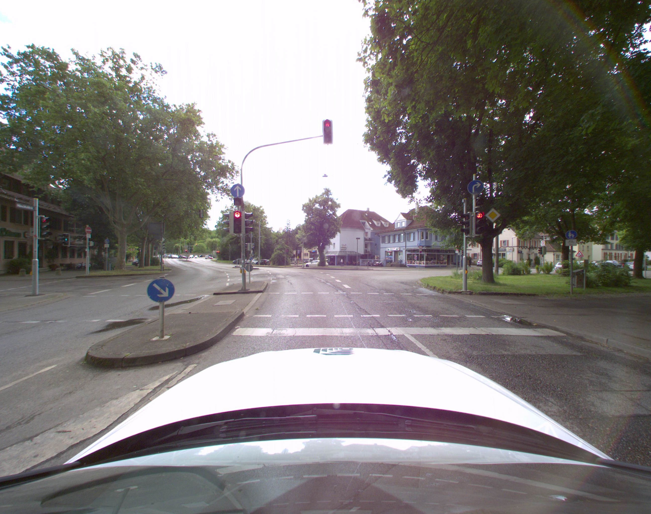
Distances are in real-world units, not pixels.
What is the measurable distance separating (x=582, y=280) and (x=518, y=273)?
45.0 ft

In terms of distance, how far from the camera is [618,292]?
11.9 metres

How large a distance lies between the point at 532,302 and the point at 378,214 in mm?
59522

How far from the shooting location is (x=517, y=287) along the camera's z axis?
499 inches

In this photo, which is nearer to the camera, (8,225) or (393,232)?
(8,225)

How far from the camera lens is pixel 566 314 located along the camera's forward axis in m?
6.55

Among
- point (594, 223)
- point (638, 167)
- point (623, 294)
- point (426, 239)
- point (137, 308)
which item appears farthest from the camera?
point (426, 239)

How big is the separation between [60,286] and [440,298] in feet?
69.0

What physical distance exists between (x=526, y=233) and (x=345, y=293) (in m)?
21.7

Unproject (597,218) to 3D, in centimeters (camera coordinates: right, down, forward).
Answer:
(2745, -370, 2495)

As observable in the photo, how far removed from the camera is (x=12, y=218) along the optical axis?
70.8 feet

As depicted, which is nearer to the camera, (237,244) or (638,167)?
(638,167)

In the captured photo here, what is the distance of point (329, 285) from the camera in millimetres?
12960

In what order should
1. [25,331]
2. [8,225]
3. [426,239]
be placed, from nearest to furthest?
[25,331] → [8,225] → [426,239]

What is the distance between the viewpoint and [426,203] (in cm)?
1667

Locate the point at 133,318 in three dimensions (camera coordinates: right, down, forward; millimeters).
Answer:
(-5176, 1626, 6422)

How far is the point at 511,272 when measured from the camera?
25210mm

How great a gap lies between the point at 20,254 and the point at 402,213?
2027 inches

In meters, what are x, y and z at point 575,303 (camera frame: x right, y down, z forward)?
(8.63, 1.67, 8.57)

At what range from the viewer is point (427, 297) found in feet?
31.0

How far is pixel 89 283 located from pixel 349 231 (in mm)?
47035

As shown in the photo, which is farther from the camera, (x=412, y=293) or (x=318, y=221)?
(x=318, y=221)

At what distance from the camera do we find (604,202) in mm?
16404
